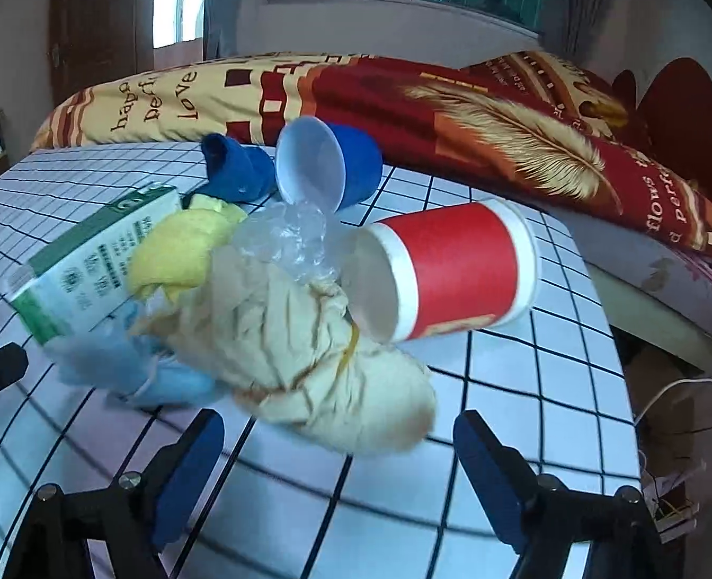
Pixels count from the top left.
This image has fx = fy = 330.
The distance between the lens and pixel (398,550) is 0.093 m.
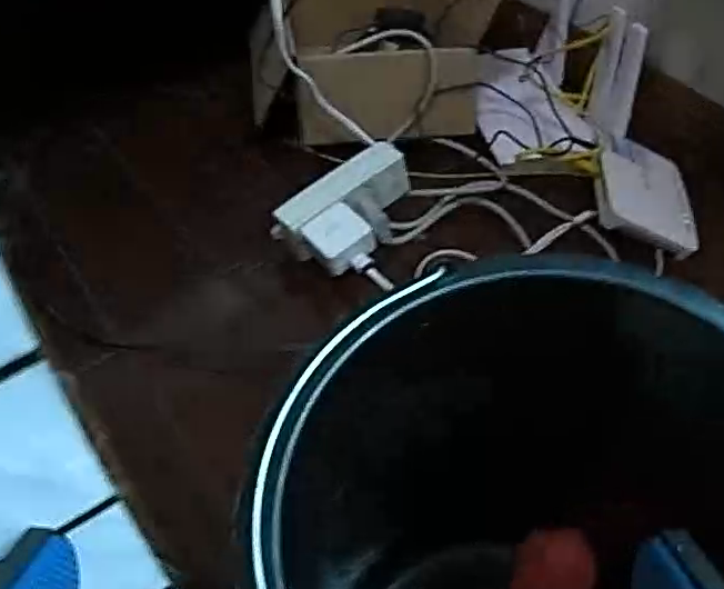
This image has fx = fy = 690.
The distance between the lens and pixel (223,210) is 0.675 m.
